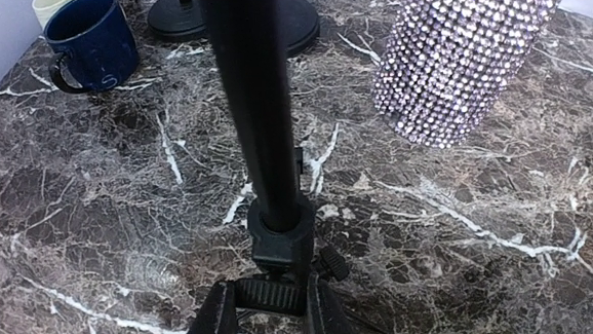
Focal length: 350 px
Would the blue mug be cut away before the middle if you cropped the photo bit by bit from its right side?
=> no
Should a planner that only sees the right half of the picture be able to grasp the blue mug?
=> no
